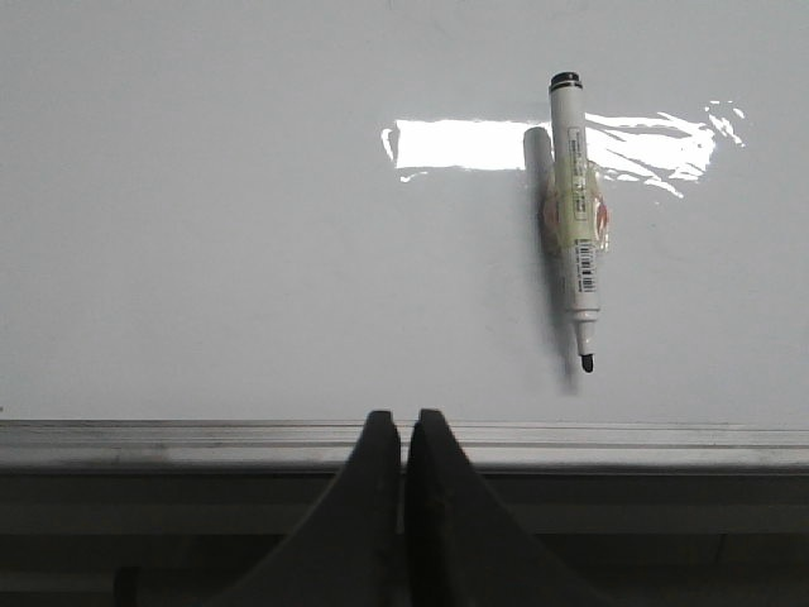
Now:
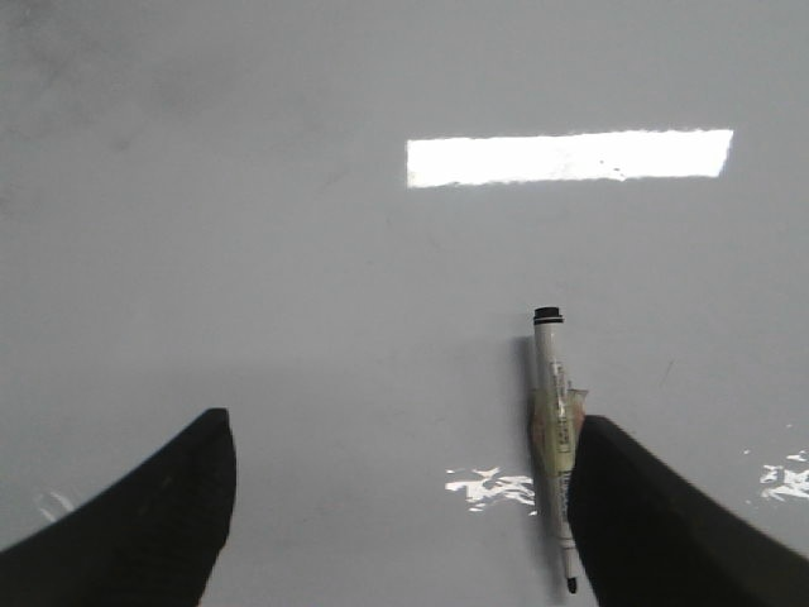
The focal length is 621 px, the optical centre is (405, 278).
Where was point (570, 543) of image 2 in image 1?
[588, 314]
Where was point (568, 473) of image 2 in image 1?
[585, 242]
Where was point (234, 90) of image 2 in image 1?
out of view
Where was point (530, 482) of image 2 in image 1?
[540, 269]
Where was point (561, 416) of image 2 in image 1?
[579, 183]
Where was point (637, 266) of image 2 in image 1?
[660, 58]
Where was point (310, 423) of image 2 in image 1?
[297, 197]
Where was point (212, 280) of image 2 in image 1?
[193, 45]
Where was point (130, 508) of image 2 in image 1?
on the gripper
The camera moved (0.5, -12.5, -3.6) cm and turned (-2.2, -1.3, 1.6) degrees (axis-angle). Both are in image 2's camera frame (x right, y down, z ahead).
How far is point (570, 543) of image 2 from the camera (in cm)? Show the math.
Match in image 1: (588, 314)
Lens distortion: small
With the camera's turn undone = (588, 314) rotated by (2.2, 1.3, -1.6) degrees = (604, 285)
Disparity in y = 285 - 543 = -258 px
Pixels from centre = 285 - 278 = 7 px
Depth = (focal length * move down - pixels from centre * move ahead) / disparity = (621 * (-12.5) - 7 * (-3.6)) / (-258) = (-7762.5 - (-25.2)) / (-258) = -7737.3 / (-258) = 30.0 cm
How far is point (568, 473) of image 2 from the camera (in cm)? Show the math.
Match in image 1: (585, 242)
Lens distortion: small
With the camera's turn undone = (585, 242) rotated by (2.2, 1.3, -1.6) degrees = (600, 212)
Disparity in y = 212 - 473 = -261 px
Pixels from centre = 212 - 278 = -66 px
Depth = (focal length * move down - pixels from centre * move ahead) / disparity = (621 * (-12.5) - (-66) * (-3.6)) / (-261) = (-7762.5 - 237.6) / (-261) = -8000.1 / (-261) = 30.7 cm
